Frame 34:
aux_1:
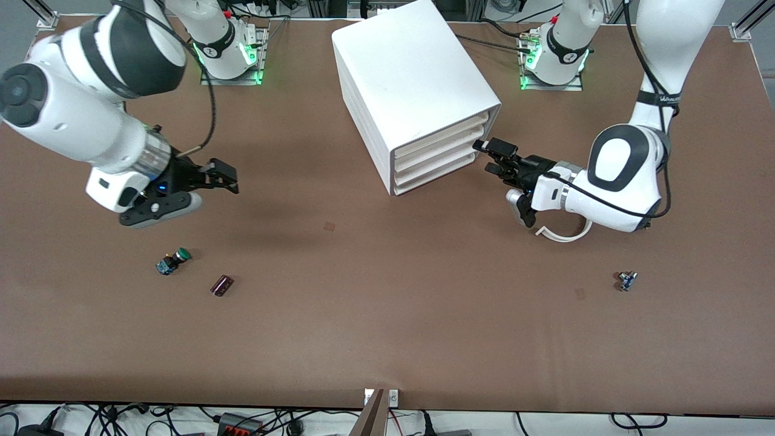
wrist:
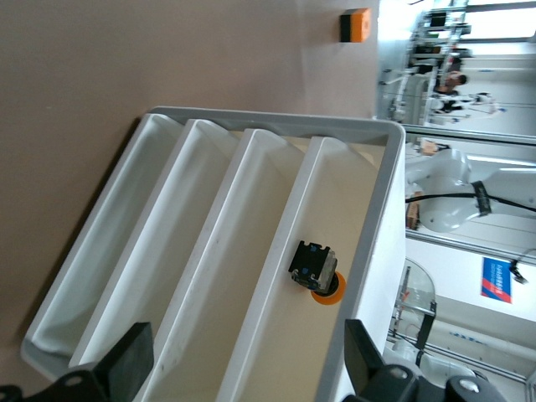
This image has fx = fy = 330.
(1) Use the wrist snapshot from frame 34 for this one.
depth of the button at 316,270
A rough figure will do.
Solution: ~28 centimetres
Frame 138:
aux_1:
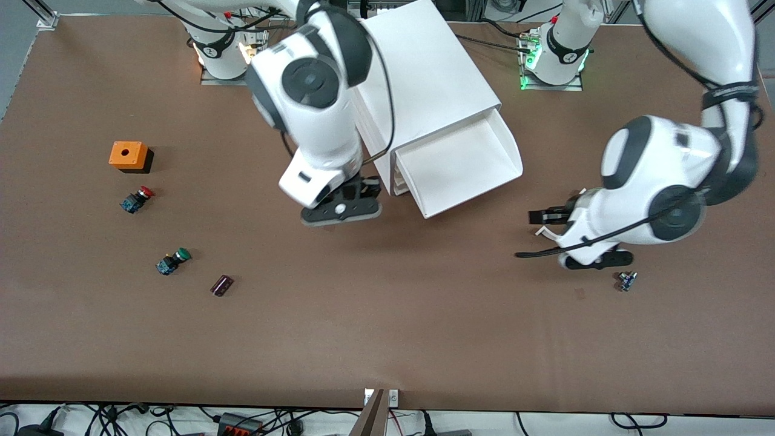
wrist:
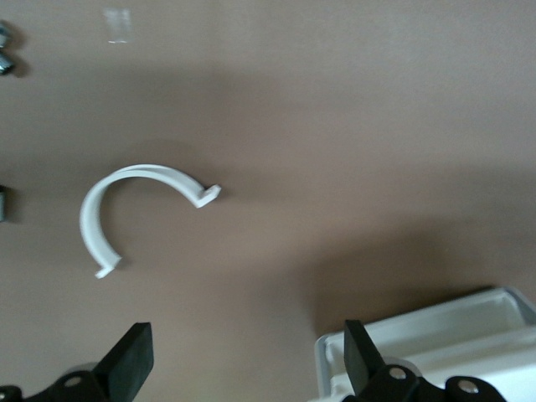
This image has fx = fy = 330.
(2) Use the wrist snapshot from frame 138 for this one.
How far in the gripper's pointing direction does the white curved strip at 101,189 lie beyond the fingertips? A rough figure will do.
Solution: ~22 centimetres
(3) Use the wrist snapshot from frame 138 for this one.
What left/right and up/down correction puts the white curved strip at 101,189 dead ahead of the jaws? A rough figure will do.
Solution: 19 centimetres to the left, 6 centimetres up
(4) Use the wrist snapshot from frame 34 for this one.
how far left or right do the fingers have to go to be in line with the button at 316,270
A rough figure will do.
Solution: 5 centimetres to the right
